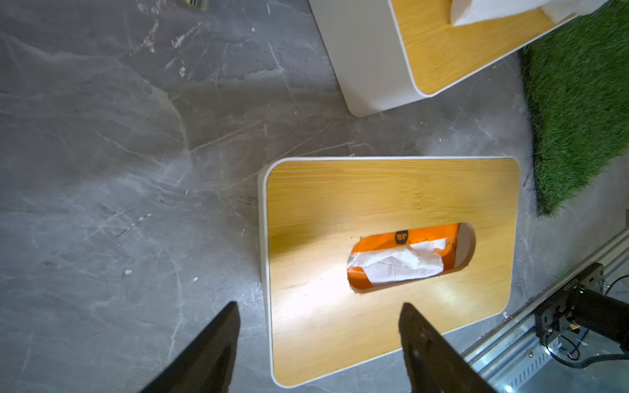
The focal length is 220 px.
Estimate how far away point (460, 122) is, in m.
0.280
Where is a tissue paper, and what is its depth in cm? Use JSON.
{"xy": [398, 264], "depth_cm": 14.8}
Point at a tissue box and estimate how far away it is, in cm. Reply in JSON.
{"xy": [339, 203], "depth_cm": 12.9}
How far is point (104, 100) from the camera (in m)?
0.162
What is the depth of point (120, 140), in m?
0.168
